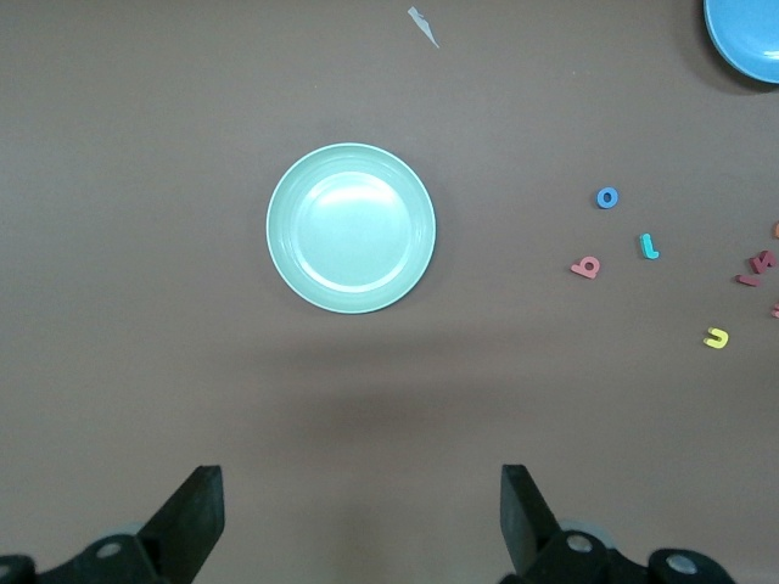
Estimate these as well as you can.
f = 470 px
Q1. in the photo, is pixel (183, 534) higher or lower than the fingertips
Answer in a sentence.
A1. In the photo, pixel (183, 534) appears lower than the fingertips.

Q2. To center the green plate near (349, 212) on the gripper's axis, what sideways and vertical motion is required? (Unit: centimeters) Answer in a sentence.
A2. To line the gripper up with the green plate near (349, 212) in its own frame, it should move 4.3 centimeters to the left and 12.9 centimeters up.

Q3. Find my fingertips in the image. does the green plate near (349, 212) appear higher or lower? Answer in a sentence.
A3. The green plate near (349, 212) is higher in the image.

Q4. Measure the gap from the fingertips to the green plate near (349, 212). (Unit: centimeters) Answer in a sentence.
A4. From the fingertips, the distance to the green plate comes to 43.9 centimeters.

